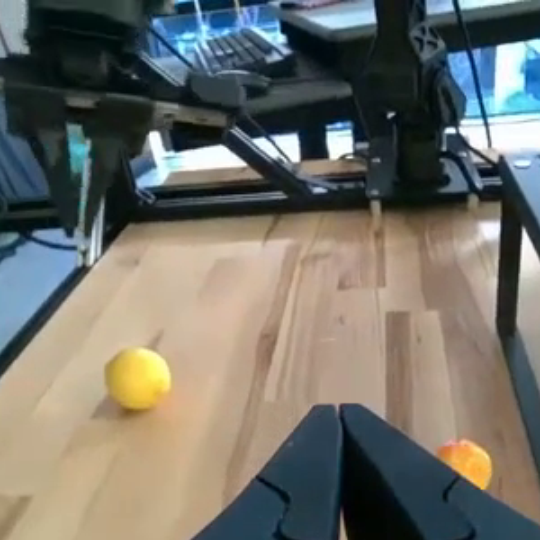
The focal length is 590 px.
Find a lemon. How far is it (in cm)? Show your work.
Pixel: (137, 371)
Endpoints: (105, 378), (170, 378)
Apparent size = 170 - 105 = 65 px
Actual size ~ 4.5 cm
Depth = focal length * actual size / apparent size = 590 * 4.5 / 65 = 40.8 cm
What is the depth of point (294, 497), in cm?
6.9
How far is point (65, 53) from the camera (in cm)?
30.6
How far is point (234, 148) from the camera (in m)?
0.654
